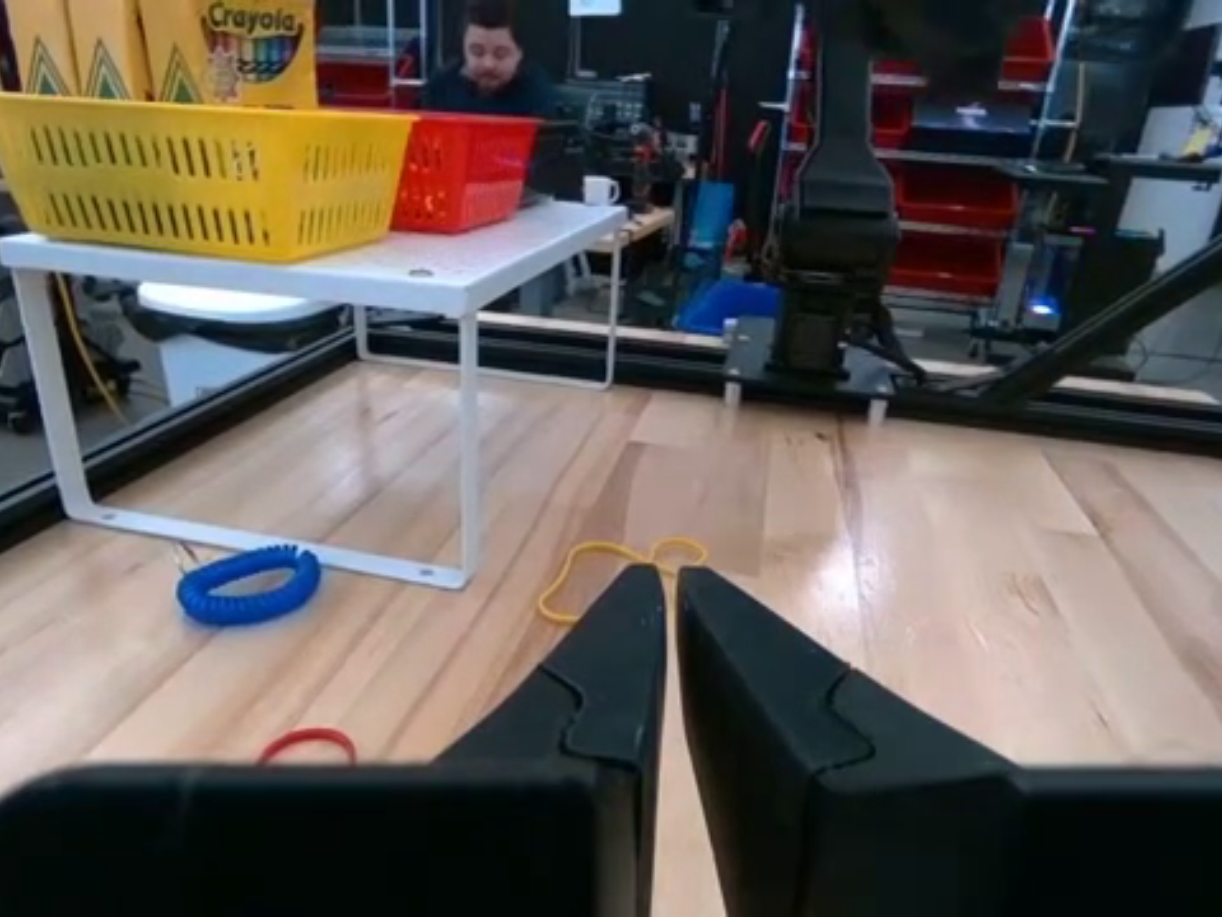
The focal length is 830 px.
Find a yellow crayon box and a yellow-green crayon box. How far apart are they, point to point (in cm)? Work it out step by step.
Yellow crayon box: at (113, 59), depth ≈ 31.8 cm
Yellow-green crayon box: at (230, 47), depth ≈ 33.0 cm
Offset across the image ≈ 4.2 cm
Depth offset = 33.0 − 31.8 = 1.2 cm
Distance = √(offset across the image² + depth offset²) = √(4.2² + 1.2²) = 4.4 cm
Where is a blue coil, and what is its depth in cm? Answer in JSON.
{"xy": [215, 610], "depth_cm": 33.3}
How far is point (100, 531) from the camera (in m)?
0.40
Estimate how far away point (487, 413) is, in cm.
58.2
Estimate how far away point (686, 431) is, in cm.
57.0
